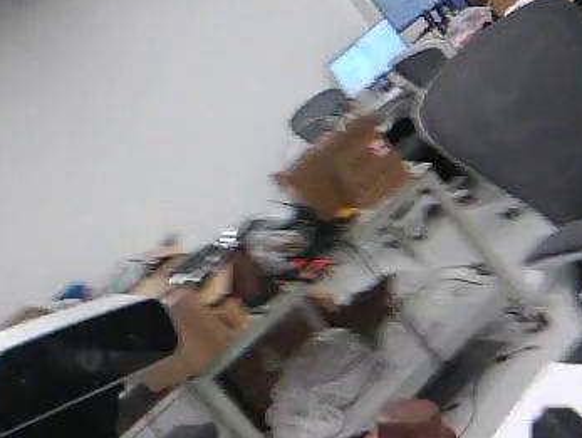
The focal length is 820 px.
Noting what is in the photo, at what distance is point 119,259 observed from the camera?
319.5 centimetres

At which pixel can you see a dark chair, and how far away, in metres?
[547, 118], 1.444 metres

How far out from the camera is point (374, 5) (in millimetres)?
3341

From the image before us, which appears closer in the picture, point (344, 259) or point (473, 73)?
point (473, 73)

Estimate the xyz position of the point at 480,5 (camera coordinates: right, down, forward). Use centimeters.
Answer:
(68.8, -77.3, 296.1)

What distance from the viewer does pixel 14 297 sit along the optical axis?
312.2 centimetres

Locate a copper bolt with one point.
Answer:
(411, 430)

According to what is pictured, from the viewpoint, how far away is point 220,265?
226.3 cm

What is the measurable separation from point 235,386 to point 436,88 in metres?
1.261

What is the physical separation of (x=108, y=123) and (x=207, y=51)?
0.472 m

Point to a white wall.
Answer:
(42, 94)

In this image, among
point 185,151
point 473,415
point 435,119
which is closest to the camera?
point 435,119

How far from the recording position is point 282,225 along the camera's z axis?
2.267 meters

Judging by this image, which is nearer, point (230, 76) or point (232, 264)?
point (232, 264)

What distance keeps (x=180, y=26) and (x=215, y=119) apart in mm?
378

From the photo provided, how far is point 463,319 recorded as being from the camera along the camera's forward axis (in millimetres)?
2303

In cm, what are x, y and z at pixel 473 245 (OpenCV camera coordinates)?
(54.5, 8.0, 241.2)

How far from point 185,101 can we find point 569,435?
126.64 inches

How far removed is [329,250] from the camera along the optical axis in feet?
7.251

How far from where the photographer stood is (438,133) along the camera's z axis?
1.425 metres
